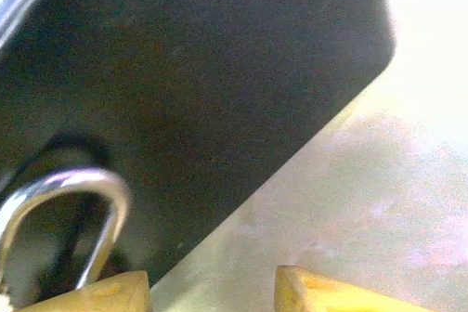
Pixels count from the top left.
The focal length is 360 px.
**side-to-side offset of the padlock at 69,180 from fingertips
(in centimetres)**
2.8 cm left or so.

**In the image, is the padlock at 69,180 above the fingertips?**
Yes.

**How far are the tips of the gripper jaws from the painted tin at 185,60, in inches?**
Looks like 2.3 in.

